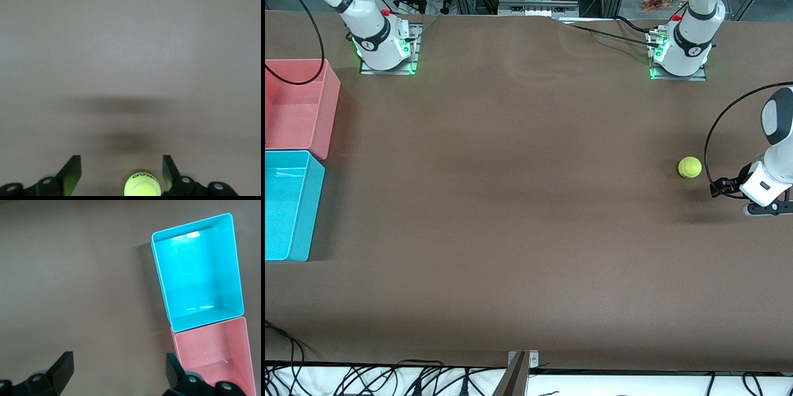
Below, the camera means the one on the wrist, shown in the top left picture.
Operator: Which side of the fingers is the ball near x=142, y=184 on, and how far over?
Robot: 2.9 centimetres to the right
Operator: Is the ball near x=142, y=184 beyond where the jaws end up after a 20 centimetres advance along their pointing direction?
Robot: no
